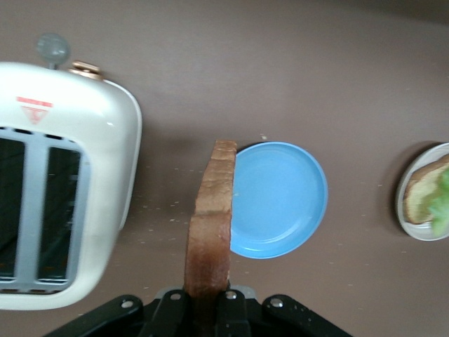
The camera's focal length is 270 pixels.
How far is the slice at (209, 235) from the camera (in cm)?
12.9
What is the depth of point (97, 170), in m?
0.23
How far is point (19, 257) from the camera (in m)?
0.24
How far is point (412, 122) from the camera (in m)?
0.48
